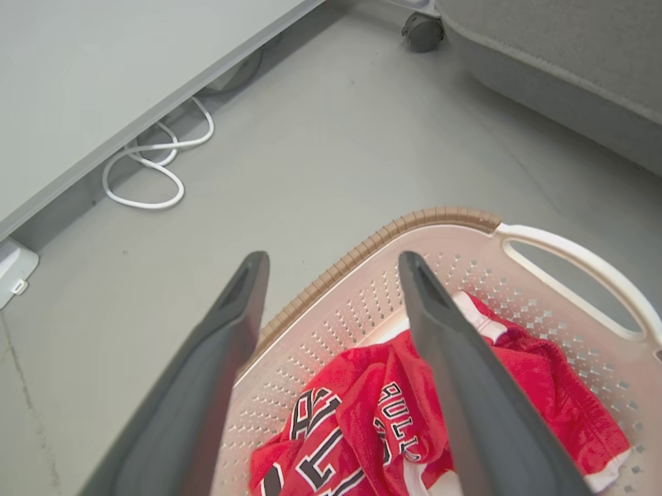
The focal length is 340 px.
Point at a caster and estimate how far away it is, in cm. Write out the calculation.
Location: (423, 28)
Endpoints: (403, 27), (441, 40)
Span in the image = √((441 - 403)² + (40 - 27)²) = 40 px
Physical span ≈ 6.7 cm
Distance = focal length · physical span / span in the image = 340 · 6.7 / 40 = 57.0 cm
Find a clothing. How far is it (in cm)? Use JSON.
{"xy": [361, 443], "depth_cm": 23.6}
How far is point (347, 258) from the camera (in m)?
0.24
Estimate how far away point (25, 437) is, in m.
0.36
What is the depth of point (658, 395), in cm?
18.9
